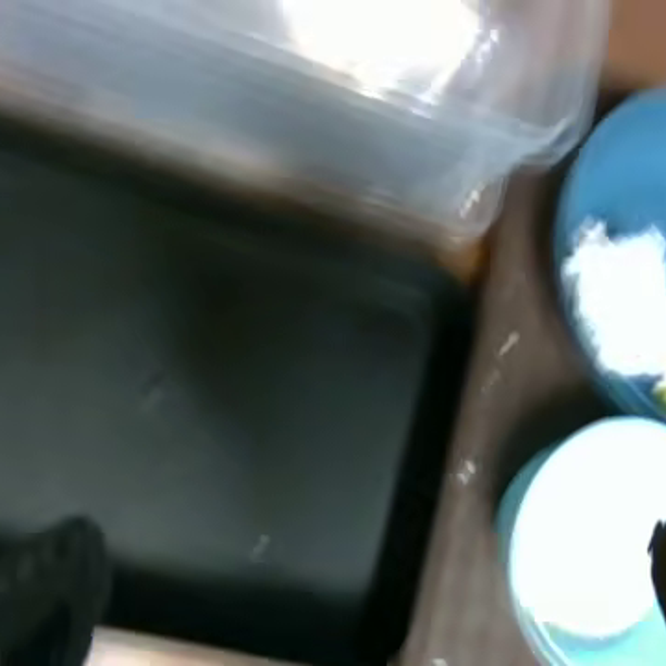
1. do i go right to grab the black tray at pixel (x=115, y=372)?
no
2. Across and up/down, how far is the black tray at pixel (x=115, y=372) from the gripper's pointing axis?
It's 118mm left and 64mm down.
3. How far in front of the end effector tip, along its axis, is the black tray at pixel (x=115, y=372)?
166mm from the fingertips.
